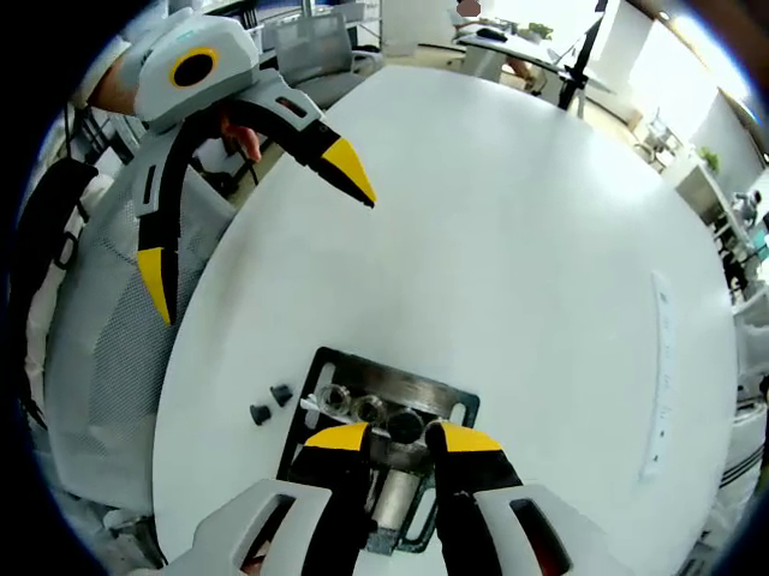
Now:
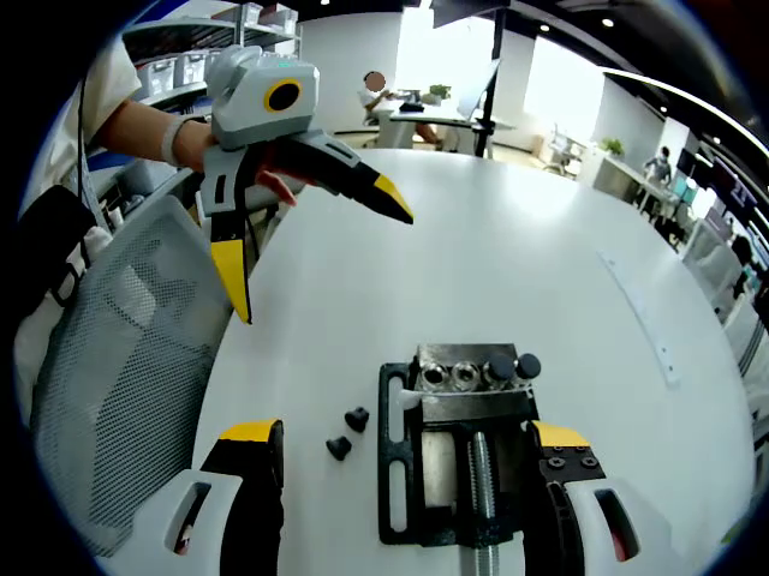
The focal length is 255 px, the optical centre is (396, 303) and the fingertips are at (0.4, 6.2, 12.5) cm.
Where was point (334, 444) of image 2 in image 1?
[256, 410]
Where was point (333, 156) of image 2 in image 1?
[280, 115]
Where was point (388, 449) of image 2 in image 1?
[301, 431]
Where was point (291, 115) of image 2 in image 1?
[210, 84]
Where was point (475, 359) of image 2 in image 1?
[397, 395]
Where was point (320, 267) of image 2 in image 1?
[303, 214]
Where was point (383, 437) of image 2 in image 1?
[297, 419]
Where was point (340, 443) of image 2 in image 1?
[260, 411]
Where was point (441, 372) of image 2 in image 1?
[344, 398]
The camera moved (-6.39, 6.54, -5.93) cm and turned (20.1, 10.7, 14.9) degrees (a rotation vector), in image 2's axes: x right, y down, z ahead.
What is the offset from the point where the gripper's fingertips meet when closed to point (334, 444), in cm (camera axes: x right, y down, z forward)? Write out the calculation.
Match in image 1: (256, 410)
Lens distortion: too large to triangulate
Estimated depth ≈ 16.5 cm
Right of the camera ≈ -4.6 cm
Down from the camera ≈ 10.4 cm
Offset = (right, down, depth) - fingertips = (-4.6, 10.4, 16.5) - (0.4, 6.2, 12.5) = (-5.0, 4.2, 4.0) cm
Between the fingers? no
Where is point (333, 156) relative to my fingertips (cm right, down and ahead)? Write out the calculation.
Match in image 1: (280, 115)
Lens distortion: too large to triangulate
Estimated depth ≈ 18.4 cm
Right of the camera ≈ -5.3 cm
Down from the camera ≈ -12.4 cm
Offset = (right, down, depth) - fingertips = (-5.3, -12.4, 18.4) - (0.4, 6.2, 12.5) = (-5.7, -18.6, 5.9) cm
Between the fingers? no
